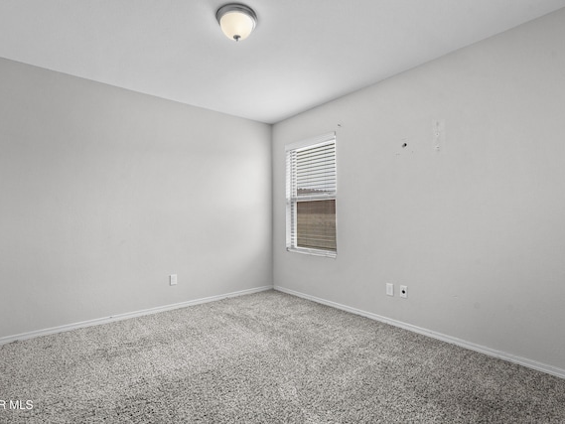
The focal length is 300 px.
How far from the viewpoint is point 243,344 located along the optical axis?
264 cm

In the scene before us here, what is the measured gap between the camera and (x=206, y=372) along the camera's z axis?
7.07 ft

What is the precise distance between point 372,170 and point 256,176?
180 centimetres

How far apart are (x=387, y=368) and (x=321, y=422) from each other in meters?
0.79

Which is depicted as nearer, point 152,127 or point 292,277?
point 152,127

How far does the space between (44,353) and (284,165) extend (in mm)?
3329

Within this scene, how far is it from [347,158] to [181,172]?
6.64 feet

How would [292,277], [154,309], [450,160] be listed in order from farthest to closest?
1. [292,277]
2. [154,309]
3. [450,160]

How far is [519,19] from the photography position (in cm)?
220

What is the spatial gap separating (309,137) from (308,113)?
1.07 feet

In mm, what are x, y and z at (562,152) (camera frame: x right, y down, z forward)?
(1923, -409, 2077)

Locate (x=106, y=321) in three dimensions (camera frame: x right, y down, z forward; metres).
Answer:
(-1.85, 1.15, 3.18)

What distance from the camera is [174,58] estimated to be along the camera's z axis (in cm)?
270

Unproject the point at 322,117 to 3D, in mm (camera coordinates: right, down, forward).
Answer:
(507, -1205, 3858)

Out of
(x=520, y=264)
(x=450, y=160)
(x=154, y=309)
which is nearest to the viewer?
(x=520, y=264)

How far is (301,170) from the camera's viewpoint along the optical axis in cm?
427

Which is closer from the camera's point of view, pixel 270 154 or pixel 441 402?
pixel 441 402

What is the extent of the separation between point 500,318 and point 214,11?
310 cm

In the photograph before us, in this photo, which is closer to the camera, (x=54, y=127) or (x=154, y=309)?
(x=54, y=127)

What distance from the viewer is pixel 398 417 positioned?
5.45 feet

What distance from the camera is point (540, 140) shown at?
7.10 ft

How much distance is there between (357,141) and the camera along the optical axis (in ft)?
11.2

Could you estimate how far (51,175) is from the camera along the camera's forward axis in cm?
290
